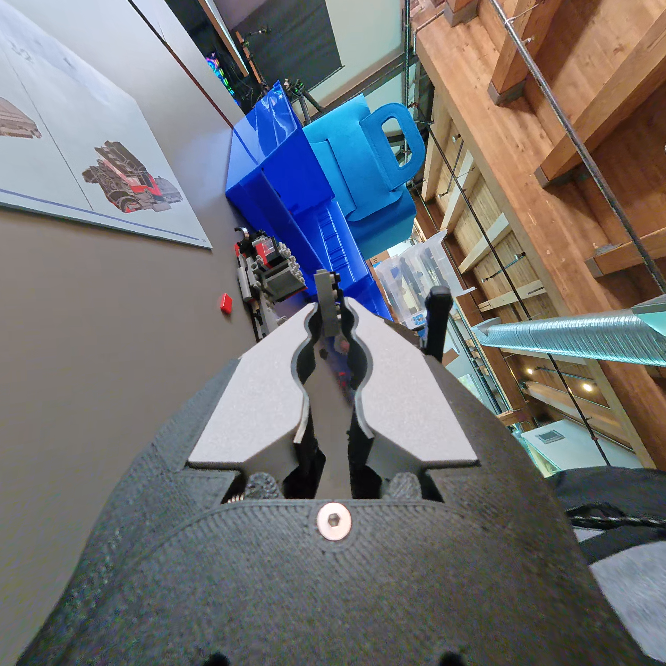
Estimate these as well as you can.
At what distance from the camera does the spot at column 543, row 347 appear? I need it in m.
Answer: 3.67
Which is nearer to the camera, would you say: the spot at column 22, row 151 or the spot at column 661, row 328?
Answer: spot at column 22, row 151
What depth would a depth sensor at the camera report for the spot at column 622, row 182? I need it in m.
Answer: 2.72
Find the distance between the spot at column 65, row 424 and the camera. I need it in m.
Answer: 0.09
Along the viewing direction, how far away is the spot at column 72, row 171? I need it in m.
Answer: 0.13
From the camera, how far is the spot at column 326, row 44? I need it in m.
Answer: 3.62
